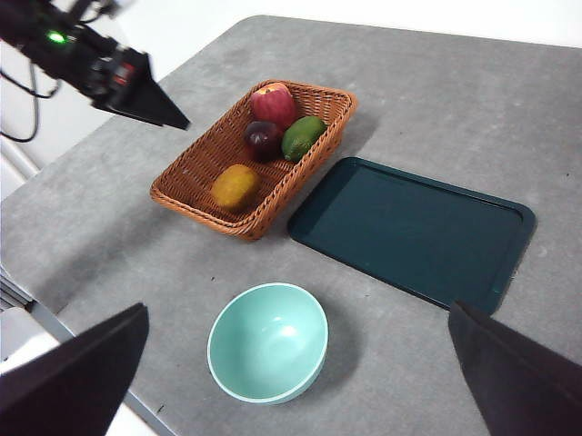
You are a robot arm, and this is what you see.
What side-to-side motion aligns the claw with the dark green plate at 409,227?
=> About 5.3 inches to the right, I think.
Shift the hand to face the bowl at 267,343: how much over and up or down?
=> Just 1.3 inches to the left and 8.4 inches down.
If the hand keeps moving straight where it points, how far until the fingertips are level with the dark green plate at 409,227?
=> About 14.0 inches.
Where along the depth axis is the bowl at 267,343, counting from the camera?
=> The camera is 17.3 inches from the bowl at 267,343.
